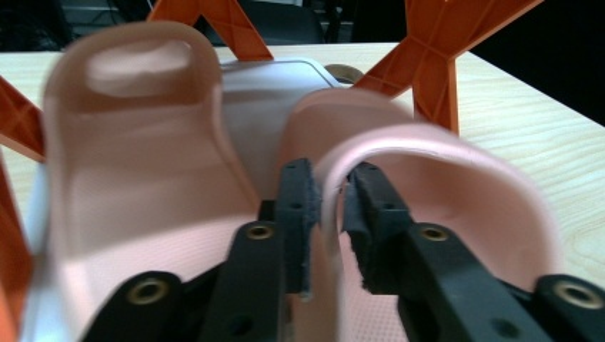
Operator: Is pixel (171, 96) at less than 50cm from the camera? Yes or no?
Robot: yes
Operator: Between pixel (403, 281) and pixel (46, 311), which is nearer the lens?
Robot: pixel (403, 281)
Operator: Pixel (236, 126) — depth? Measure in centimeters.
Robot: 23.6cm
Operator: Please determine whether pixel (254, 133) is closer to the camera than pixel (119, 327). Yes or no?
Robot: no
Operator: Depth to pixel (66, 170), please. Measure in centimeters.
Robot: 13.9cm
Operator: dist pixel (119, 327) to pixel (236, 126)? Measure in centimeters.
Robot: 19.7cm
